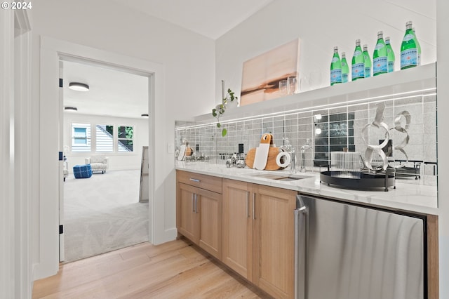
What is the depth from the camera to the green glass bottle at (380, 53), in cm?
140.6
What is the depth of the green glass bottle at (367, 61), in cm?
152.0
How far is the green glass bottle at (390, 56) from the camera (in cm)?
142.8
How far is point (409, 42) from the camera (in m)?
1.27
